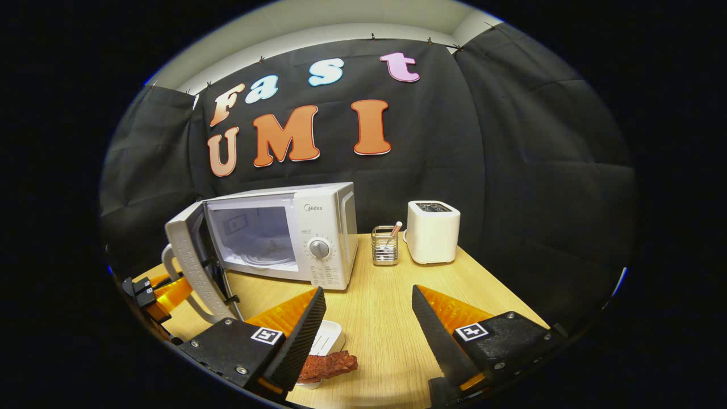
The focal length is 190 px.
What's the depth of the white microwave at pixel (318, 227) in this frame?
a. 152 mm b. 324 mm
b
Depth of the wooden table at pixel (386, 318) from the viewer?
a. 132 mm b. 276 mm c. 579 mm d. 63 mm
b
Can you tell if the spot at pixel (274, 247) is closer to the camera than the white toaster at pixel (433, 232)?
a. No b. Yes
a
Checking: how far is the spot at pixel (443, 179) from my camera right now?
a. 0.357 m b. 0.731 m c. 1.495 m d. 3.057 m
b
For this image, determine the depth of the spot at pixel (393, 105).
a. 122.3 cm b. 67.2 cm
b
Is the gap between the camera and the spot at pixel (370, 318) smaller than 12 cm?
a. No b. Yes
a
